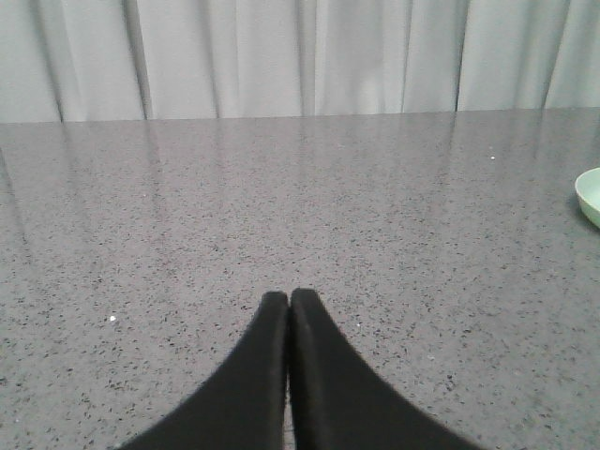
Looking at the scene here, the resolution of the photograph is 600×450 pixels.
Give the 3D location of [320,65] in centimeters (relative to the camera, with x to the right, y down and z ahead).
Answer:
(4.9, -21.4, 71.3)

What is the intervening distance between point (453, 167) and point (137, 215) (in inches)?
13.35

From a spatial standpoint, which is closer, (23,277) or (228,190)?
(23,277)

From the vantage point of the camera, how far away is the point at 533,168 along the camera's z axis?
0.510 m

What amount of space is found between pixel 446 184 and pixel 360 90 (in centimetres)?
31.7

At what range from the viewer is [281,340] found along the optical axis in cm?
8.7

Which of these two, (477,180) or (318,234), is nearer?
(318,234)

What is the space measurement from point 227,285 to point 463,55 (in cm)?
58.8

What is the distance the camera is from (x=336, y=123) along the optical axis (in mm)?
698

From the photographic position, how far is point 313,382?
0.074 metres

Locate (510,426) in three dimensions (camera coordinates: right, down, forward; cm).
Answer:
(10.1, 10.1, 21.3)

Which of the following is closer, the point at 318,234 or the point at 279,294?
the point at 279,294

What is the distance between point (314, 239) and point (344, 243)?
0.081 ft

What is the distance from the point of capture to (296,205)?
17.09 inches

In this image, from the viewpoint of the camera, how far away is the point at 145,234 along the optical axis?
1.273 feet

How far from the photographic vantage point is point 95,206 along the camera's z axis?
0.445 m

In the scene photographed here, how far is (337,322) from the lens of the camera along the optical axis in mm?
279
